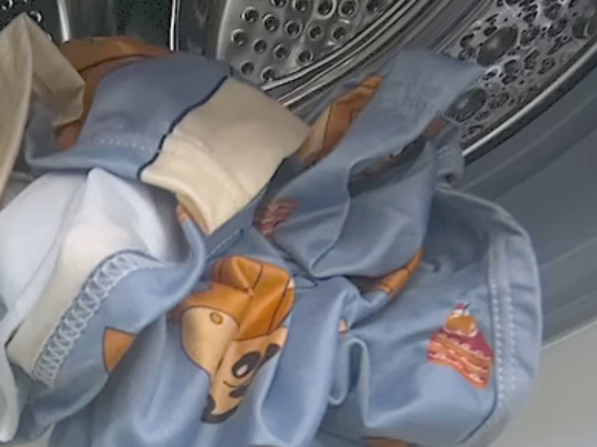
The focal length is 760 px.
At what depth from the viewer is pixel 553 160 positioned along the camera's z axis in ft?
0.828

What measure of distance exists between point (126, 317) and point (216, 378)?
0.106 feet

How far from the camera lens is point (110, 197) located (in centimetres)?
17.3

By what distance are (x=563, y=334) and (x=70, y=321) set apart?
5.93 inches

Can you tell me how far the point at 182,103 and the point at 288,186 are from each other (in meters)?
0.035

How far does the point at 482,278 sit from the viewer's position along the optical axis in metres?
0.217

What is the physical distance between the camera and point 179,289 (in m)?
0.158

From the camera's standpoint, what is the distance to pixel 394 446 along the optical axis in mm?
215

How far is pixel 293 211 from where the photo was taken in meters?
0.212

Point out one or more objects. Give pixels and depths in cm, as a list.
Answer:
- clothes (174, 354): 16.6 cm

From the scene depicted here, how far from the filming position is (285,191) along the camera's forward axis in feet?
0.670

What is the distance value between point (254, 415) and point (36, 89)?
0.118 m

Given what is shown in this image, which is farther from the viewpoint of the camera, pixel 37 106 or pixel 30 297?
pixel 37 106

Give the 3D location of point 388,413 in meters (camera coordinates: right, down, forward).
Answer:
(0.022, 0.048, 0.196)

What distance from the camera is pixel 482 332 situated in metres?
0.212

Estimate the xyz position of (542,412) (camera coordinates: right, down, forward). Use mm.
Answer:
(76, 61, 264)
